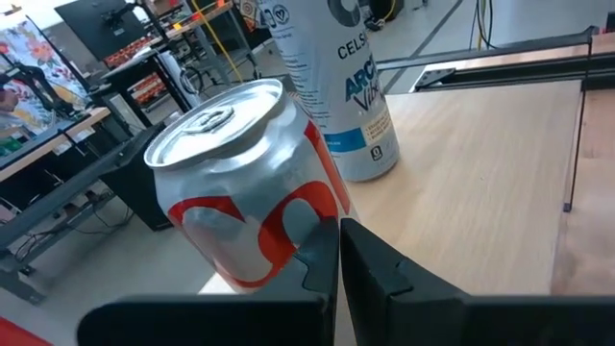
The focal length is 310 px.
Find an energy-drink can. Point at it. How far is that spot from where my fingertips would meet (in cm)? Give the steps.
Where the fingertips would meet: pixel (339, 230), depth: about 11.0 cm
Energy-drink can: pixel (317, 28), depth: about 17.5 cm
Ahead = object depth - fingertip depth = 17.5 - 11.0 = 6.5 cm
Right of the fingertips: about -0.6 cm
Down from the fingertips: about -10.2 cm
Total distance = sqrt(ahead^2 + right^2 + down^2) = sqrt(6.5^2 + (-0.6)^2 + (-10.2)^2) = 12.1 cm
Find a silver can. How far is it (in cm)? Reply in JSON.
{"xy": [251, 187], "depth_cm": 9.5}
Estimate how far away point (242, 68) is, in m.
4.19
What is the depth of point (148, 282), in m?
1.85
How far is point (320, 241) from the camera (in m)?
0.08
